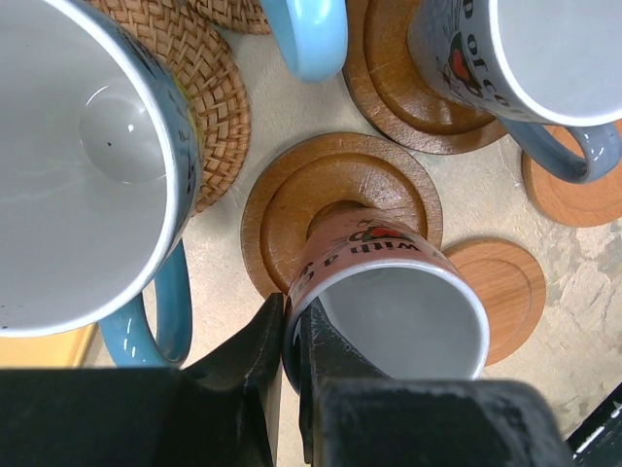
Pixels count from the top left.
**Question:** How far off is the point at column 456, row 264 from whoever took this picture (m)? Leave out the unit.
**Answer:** 0.219

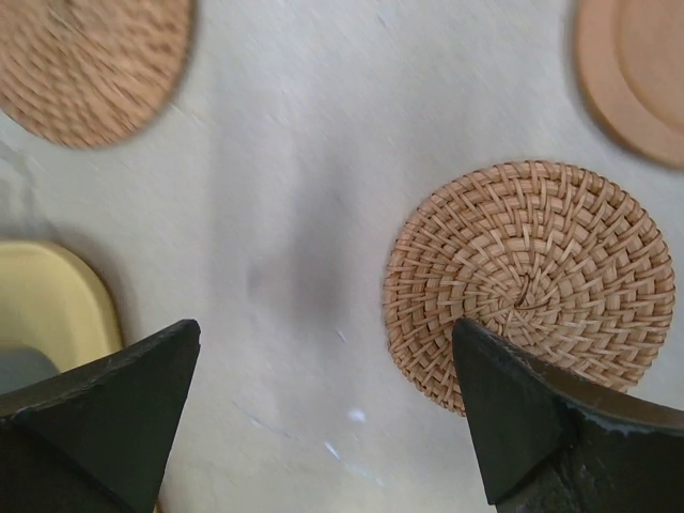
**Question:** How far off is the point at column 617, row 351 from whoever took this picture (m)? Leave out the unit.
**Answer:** 0.142

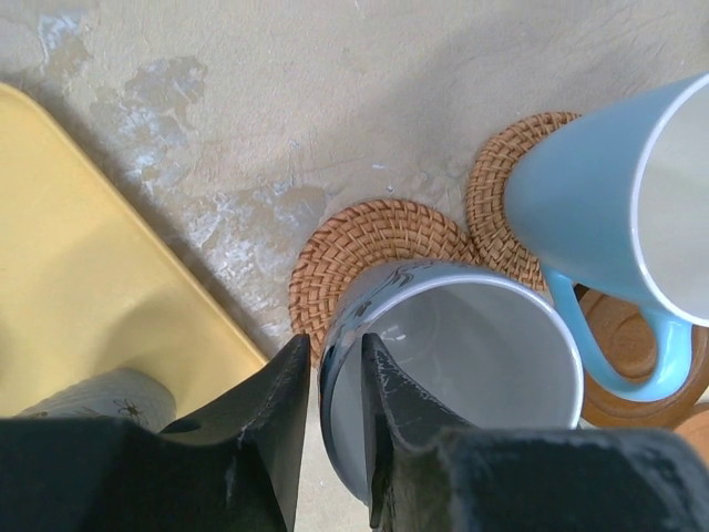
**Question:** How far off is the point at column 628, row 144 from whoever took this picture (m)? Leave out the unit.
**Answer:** 0.132

